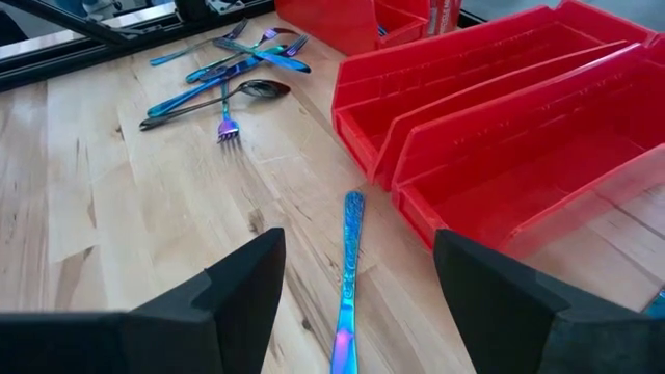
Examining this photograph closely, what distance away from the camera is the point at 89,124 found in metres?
0.45

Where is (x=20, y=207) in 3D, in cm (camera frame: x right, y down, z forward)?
(-33.6, 2.3, 36.1)

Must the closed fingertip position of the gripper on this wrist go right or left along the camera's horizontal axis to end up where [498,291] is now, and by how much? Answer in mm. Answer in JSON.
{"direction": "right", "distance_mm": 26}

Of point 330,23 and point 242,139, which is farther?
point 330,23

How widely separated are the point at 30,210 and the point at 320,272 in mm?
324

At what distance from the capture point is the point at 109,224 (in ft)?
1.11

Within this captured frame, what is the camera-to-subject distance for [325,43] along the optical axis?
1.811ft

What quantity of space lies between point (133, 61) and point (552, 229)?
630 mm

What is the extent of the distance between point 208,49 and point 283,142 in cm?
28.8

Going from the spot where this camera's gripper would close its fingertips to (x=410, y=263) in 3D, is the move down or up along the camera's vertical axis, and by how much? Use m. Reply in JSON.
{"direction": "down", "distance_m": 0.049}

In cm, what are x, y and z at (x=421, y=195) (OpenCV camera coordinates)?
(7.4, 0.8, 27.5)

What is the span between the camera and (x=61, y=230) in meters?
0.34

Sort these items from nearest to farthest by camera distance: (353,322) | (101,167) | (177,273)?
1. (353,322)
2. (177,273)
3. (101,167)

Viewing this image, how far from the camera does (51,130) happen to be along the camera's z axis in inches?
17.64

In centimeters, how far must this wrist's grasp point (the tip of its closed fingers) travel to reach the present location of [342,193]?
23.8

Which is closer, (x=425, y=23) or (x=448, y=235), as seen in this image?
(x=448, y=235)

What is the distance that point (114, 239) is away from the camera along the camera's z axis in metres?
0.33

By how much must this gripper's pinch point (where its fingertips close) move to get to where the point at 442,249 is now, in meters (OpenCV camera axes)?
(0.023, 0.001, -0.008)

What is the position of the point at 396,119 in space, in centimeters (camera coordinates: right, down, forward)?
(5.0, -5.0, 25.8)

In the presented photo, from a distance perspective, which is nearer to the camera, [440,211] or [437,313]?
[437,313]

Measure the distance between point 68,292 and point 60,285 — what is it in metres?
0.01

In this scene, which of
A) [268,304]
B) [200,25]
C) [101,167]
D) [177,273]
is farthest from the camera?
[200,25]

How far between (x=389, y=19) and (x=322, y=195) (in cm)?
33.9

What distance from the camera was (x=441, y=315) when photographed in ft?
0.86

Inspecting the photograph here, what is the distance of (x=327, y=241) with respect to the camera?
312 mm

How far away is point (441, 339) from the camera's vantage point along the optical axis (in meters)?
0.25

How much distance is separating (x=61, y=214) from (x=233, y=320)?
391 mm
